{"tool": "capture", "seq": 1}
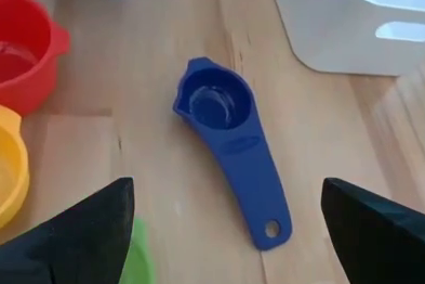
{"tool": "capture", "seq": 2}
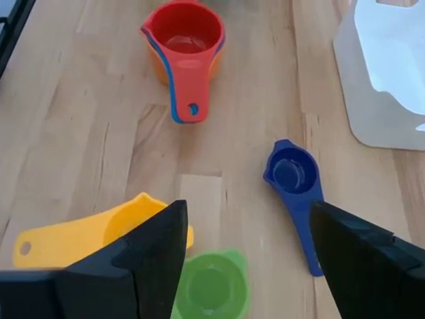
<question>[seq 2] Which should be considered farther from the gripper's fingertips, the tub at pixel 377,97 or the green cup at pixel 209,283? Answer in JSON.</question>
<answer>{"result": "tub"}</answer>
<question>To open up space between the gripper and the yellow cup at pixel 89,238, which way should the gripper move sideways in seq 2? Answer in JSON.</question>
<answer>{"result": "right"}</answer>
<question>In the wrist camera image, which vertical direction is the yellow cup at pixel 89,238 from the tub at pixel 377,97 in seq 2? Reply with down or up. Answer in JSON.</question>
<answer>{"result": "down"}</answer>
